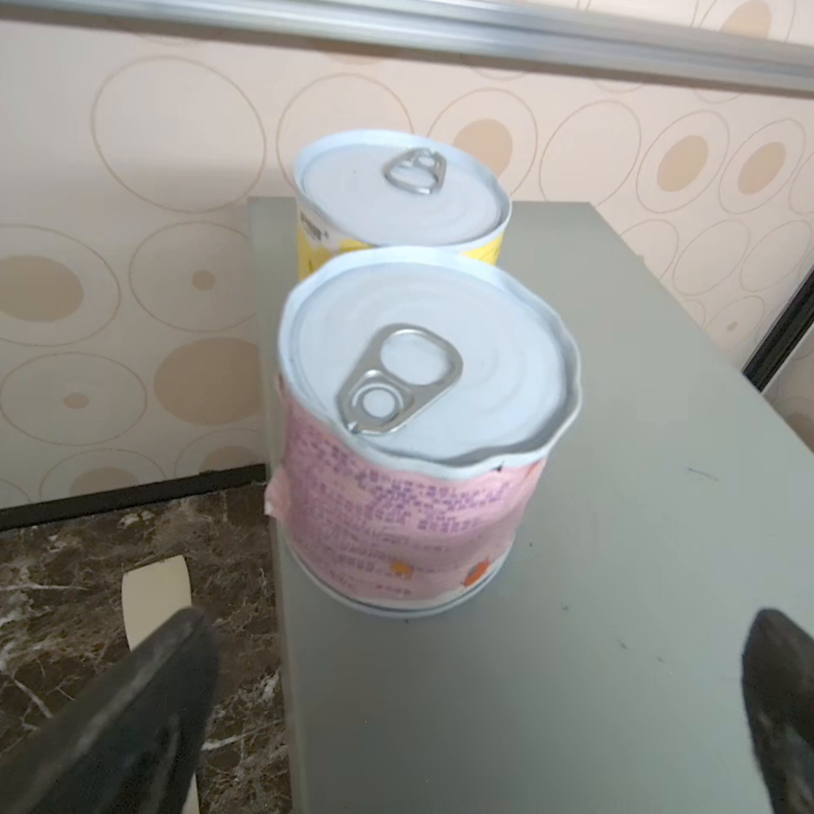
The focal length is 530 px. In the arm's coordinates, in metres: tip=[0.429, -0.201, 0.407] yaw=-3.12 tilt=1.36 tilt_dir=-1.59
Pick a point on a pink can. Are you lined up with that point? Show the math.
Pink can: at (424, 430)
Where the gripper would land if it went straight down: (430, 747)
Gap right in the image ~ -0.013 m
Gap up in the image ~ 0.036 m
Image right, in the arm's axes = (cos(yaw), sin(yaw)) = (cos(-3.12), sin(-3.12)) = (-1.000, -0.022)
Image up, in the arm's axes = (-sin(yaw), cos(yaw)) = (0.022, -1.000)
Move = gap right * image right + gap up * image up = -0.013 * (-1.000, -0.022) + 0.036 * (0.022, -1.000) = (0.014, -0.036) m
Goal = tip + move = (0.429, -0.201) + (0.014, -0.036) = (0.443, -0.237) m
Distance to move = sqrt(0.014**2 + (-0.036)**2) = 0.039 m
Lined up (within 0.02 m)? 0.039 >= 0.02, so no
